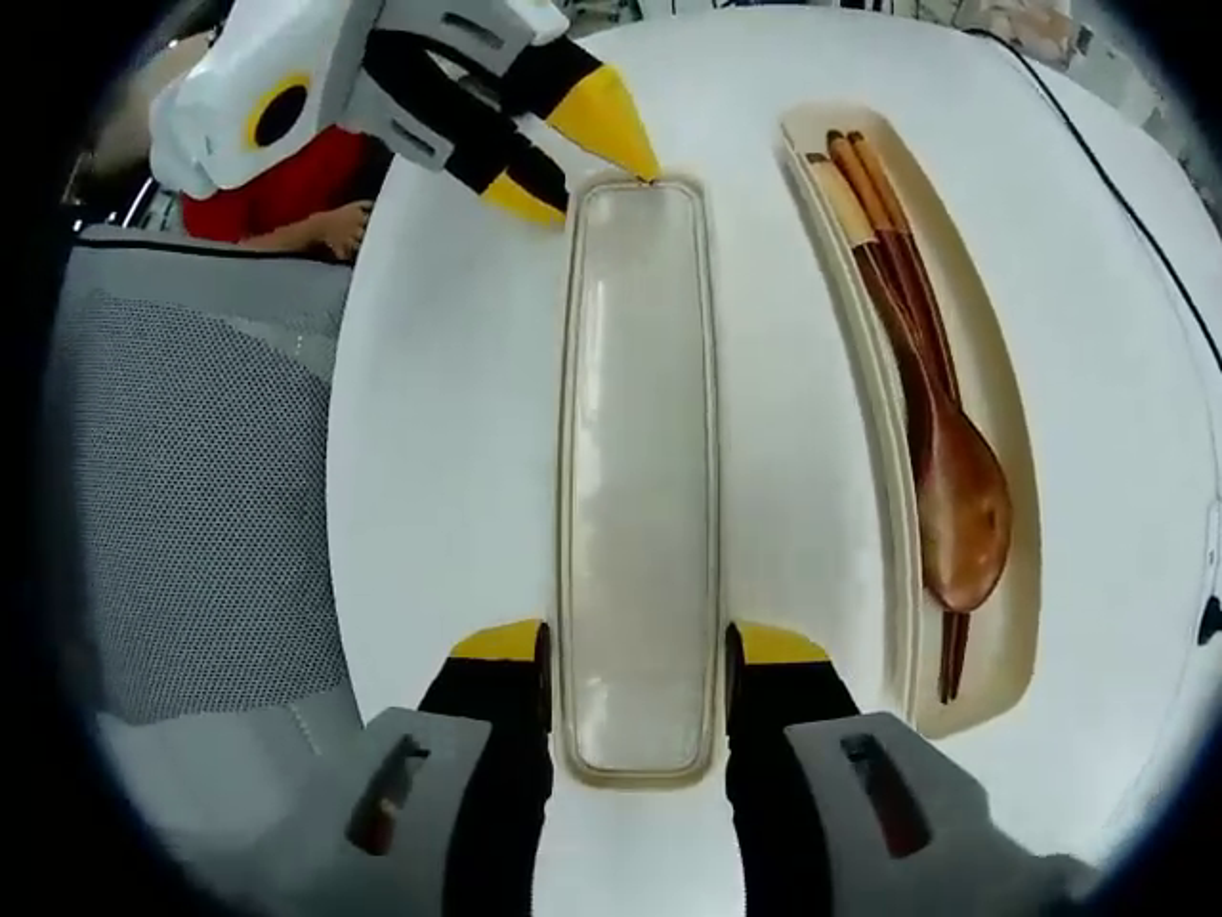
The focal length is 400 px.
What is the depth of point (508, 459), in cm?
15.1
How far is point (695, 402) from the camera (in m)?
0.13
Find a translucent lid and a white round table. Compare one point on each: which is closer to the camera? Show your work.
Translucent lid: at (638, 459), depth ≈ 13.6 cm
White round table: at (440, 421), depth ≈ 16.5 cm
Compare the depths: 13.6 < 16.5
Closer: translucent lid
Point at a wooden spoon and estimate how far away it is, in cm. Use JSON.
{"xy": [961, 516], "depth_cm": 8.9}
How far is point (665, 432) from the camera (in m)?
0.13
